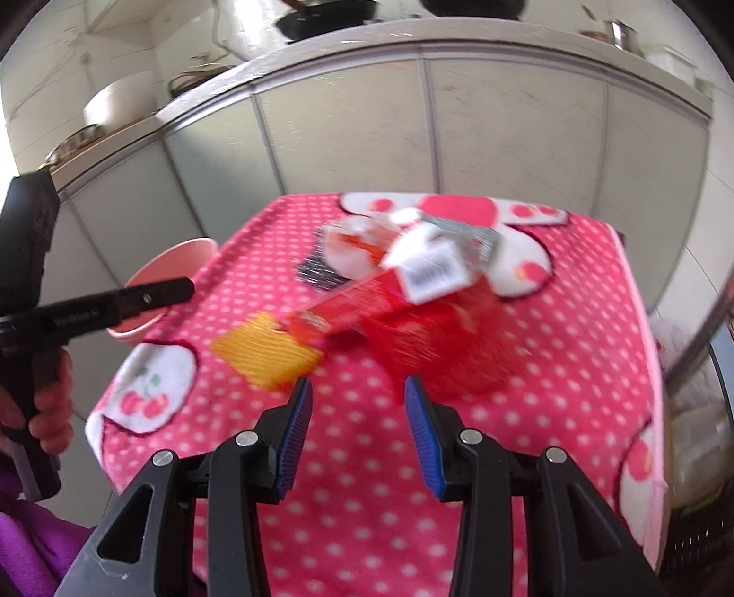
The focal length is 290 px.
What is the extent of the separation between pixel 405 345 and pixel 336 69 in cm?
59.5

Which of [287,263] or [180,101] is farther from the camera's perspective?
[180,101]

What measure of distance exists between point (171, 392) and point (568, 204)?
76.6 centimetres

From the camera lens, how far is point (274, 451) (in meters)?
0.070

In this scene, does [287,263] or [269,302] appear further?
[287,263]

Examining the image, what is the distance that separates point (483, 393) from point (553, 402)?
0.159 ft

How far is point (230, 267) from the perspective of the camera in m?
0.329

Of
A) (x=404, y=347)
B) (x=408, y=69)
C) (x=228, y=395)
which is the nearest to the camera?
(x=404, y=347)

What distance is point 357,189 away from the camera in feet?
2.155

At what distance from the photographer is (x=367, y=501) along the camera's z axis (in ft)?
0.425

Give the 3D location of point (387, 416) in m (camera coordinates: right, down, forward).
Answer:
(0.013, 0.072, 0.168)

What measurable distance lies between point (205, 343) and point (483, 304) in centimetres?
23.9

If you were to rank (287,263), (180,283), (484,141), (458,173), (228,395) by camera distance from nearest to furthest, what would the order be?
(180,283) → (228,395) → (287,263) → (484,141) → (458,173)

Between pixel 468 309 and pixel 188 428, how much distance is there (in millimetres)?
213

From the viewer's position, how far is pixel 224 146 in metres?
0.633

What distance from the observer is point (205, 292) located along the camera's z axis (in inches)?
11.75

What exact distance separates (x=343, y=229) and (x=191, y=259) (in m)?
0.375

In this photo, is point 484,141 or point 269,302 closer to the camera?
point 269,302

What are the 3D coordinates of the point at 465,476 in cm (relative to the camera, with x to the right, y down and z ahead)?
(2.6, 4.6, 6.3)

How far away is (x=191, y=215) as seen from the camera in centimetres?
81.1

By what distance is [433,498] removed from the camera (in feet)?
0.409

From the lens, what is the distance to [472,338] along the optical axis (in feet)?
0.495

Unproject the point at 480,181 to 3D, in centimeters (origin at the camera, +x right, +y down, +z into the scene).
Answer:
(24.7, -25.5, 56.3)
